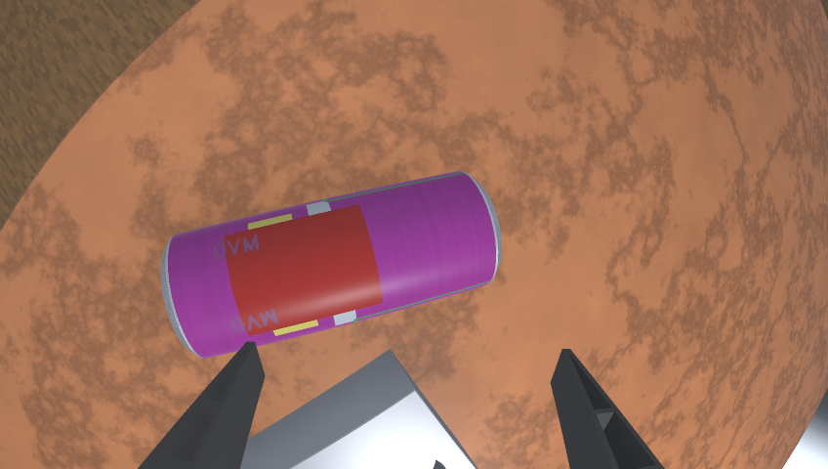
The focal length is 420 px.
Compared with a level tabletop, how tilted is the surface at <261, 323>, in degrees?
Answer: 25 degrees.
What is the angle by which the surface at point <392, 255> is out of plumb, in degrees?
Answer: 84 degrees.
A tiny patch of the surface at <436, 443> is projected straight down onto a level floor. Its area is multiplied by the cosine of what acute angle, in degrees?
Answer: 0 degrees.
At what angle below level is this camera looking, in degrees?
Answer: 72 degrees.
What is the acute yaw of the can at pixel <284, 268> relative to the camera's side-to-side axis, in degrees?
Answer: 11 degrees.
